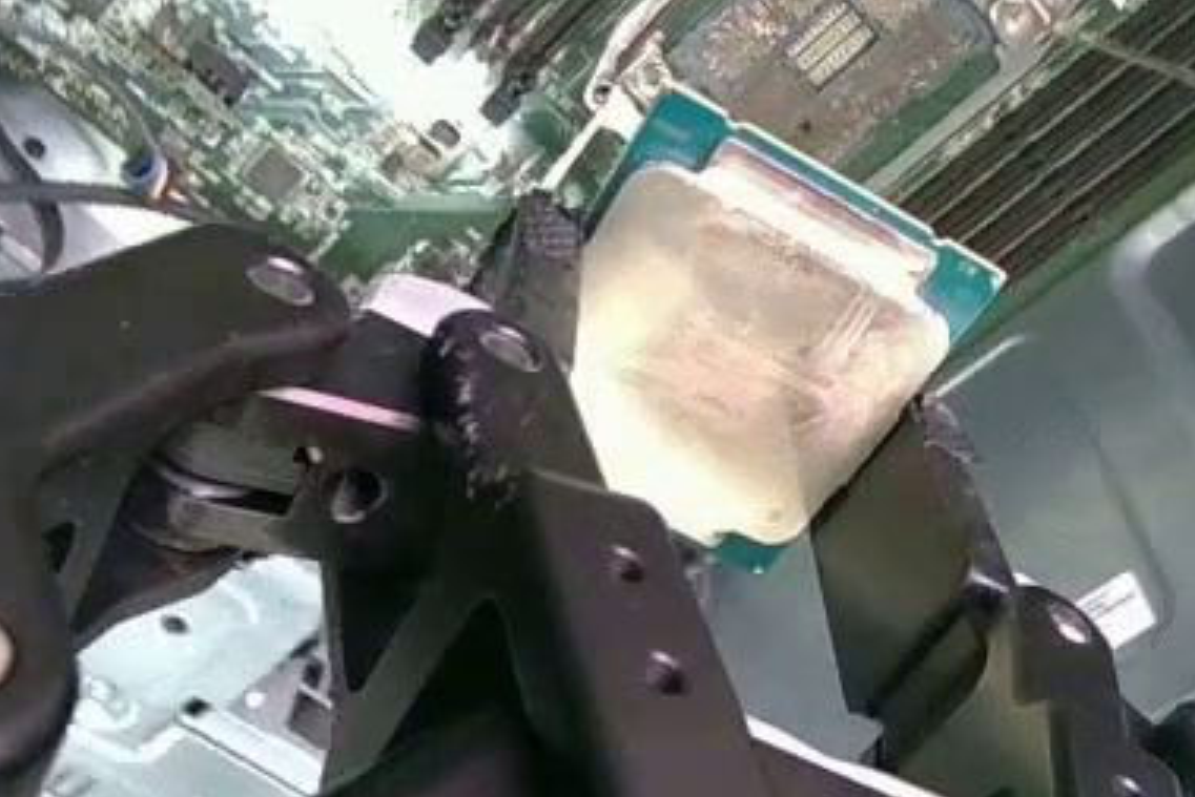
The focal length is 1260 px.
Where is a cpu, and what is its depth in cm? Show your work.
Position in the image: (758, 338)
Endpoints: (584, 249), (888, 428)
Size in pixels = √((888 − 584)² + (428 − 249)²) = 353 px
Real size ≈ 4.2 cm
Distance from the camera = focal length × real size ÷ size in pixels = 1260 × 4.2 ÷ 353 = 15.0 cm
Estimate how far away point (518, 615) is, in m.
0.083
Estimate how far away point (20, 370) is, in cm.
7.9
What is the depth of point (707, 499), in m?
0.156
